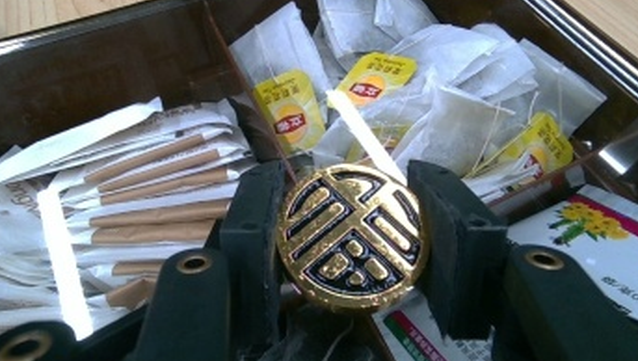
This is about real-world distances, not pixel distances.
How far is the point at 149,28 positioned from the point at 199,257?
129 millimetres

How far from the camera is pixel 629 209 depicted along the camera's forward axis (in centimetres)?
14.7

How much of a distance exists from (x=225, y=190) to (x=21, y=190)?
7.3 cm

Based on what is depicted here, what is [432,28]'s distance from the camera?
0.171m

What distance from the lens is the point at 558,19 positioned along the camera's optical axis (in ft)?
0.515

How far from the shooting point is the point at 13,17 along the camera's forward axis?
239mm

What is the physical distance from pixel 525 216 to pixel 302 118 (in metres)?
0.092

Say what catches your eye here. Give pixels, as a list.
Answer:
- round gold-and-black knob [352, 237]

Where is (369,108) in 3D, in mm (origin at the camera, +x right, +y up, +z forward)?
(17, 25, 140)

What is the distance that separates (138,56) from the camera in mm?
167

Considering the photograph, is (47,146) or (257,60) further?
(257,60)

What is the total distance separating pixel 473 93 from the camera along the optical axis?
155 mm

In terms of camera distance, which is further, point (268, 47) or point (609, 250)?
point (268, 47)

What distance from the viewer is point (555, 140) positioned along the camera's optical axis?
0.162m

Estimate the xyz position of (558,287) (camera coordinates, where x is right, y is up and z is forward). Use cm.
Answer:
(3.6, -1.6, 6.2)

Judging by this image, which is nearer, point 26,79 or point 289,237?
point 289,237

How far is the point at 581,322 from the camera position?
0.184 ft

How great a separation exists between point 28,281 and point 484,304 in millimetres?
114
